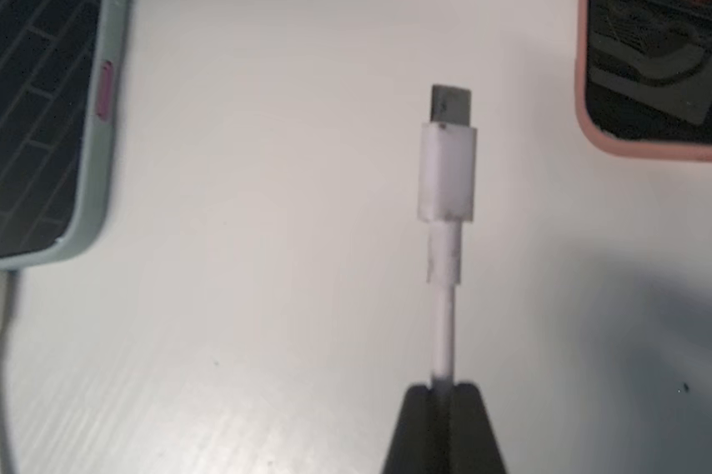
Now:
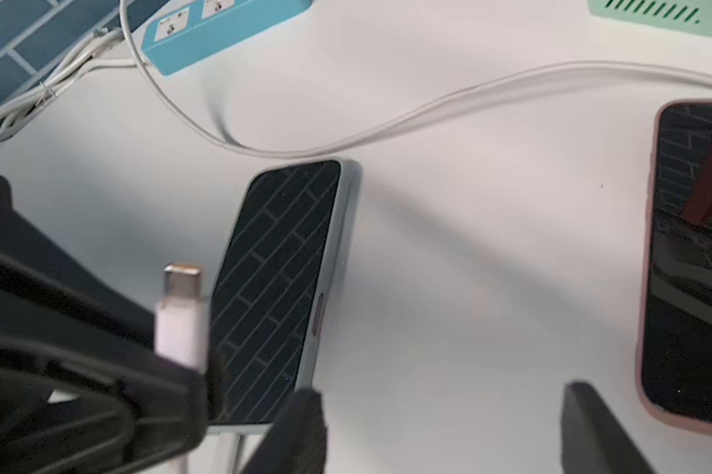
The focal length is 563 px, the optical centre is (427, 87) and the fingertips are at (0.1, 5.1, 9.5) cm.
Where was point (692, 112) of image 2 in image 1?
out of view
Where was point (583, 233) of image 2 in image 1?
out of view
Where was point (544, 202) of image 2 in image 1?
out of view
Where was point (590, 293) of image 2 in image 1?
[505, 9]
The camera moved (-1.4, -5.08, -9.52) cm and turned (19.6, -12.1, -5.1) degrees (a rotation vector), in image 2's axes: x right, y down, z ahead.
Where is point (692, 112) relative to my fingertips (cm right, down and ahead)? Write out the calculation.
Match in image 1: out of view, so can't triangulate
Depth ≈ 30.0 cm
Right of the camera = (x - centre x) · depth / focal length = (692 - 427) · 30.0 / 563 = 14.1 cm
Down from the camera = (y - centre y) · depth / focal length = (112 - 87) · 30.0 / 563 = 1.3 cm
From the fingertips = (right, down, depth) - fingertips = (14.1, 1.3, 30.0) - (0.1, 5.1, 9.5) = (14.0, -3.8, 20.5) cm
Would closing now pinch that exact spot? no
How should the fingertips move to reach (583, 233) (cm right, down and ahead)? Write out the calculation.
Match in image 1: out of view, so can't triangulate
Depth ≈ 28.4 cm
Right of the camera ≈ 7.8 cm
Down from the camera ≈ 6.9 cm
From the fingertips = (right, down, depth) - fingertips = (7.8, 6.9, 28.4) - (0.1, 5.1, 9.5) = (7.7, 1.8, 18.9) cm
Would closing now pinch that exact spot? no
